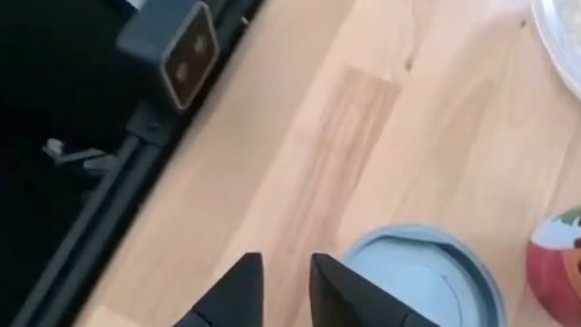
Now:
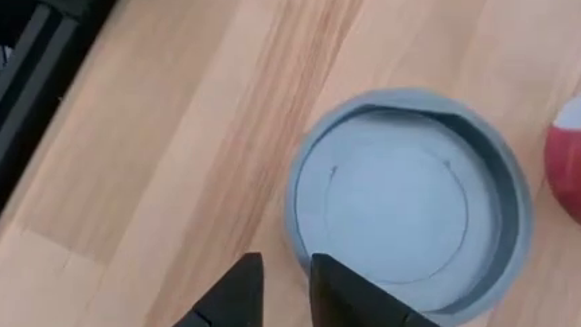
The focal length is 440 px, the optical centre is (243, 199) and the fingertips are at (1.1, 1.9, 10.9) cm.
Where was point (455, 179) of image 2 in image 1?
[450, 288]
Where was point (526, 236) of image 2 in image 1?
out of view
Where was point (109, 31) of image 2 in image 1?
[181, 155]
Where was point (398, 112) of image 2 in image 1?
[408, 240]
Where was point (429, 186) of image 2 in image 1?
[432, 292]
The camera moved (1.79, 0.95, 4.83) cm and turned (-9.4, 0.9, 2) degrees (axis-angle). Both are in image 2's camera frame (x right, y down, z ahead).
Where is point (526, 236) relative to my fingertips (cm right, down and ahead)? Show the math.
In image 1: out of view, so can't triangulate
Depth by eye: about 11.4 cm
Right of the camera = (x - centre x) * depth / focal length = (526 - 243) * 11.4 / 440 = 7.3 cm
Down from the camera = (y - centre y) * depth / focal length = (236 - 199) * 11.4 / 440 = 1.0 cm
From the fingertips = (right, down, depth) - fingertips = (7.3, 1.0, 11.4) - (1.1, 1.9, 10.9) = (6.2, -0.9, 0.5) cm
If I closed now, would that point be between the fingertips? no
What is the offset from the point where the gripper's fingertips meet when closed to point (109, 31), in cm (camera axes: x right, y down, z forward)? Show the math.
In image 1: (181, 155)
Lens distortion: small
Without the rotation = (181, 155) rotated by (9.4, -0.9, -2) degrees = (169, 82)
Parallax in x = 169 - 109 = 60 px
Pixels from centre = 169 - 243 = -74 px
Depth = (focal length * move right - pixels from centre * move ahead) / parallax = (440 * 1.79 - (-74) * 4.83) / 60 = (787.6 - (-357.42)) / 60 = 1145.02 / 60 = 19.1 cm
Right of the camera = (x - centre x) * depth / focal length = (109 - 243) * 19.1 / 440 = -5.8 cm
Down from the camera = (y - centre y) * depth / focal length = (31 - 199) * 19.1 / 440 = -7.3 cm
From the fingertips = (right, down, depth) - fingertips = (-5.8, -7.3, 19.1) - (1.1, 1.9, 10.9) = (-6.9, -9.2, 8.2) cm
If I closed now, would that point be between the fingertips? no
